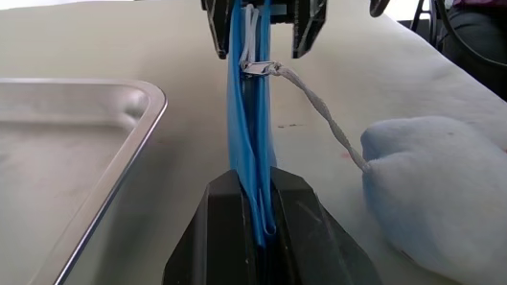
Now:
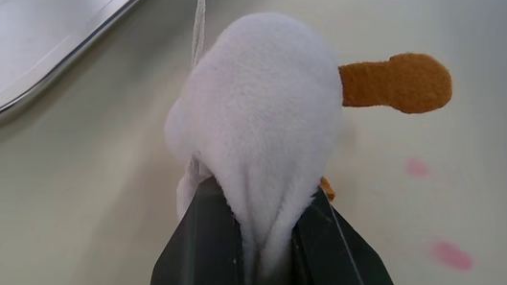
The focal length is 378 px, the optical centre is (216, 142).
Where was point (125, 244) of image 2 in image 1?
out of view
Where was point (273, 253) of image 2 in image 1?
moved
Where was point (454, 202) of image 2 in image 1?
out of view
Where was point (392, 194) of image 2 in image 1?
out of view
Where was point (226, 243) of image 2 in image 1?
on the gripper
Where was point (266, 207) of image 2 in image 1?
moved
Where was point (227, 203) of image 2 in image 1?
on the gripper
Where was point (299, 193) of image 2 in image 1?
moved
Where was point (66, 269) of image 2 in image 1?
out of view
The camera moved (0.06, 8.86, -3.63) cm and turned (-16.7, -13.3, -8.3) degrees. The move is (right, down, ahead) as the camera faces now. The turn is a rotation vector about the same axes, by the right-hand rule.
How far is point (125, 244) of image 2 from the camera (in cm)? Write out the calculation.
In image 1: out of view, so can't triangulate
Depth ~ 11.1 cm
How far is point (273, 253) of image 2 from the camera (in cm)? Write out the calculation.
In image 1: it moved, so can't triangulate
Depth ~ 6.7 cm
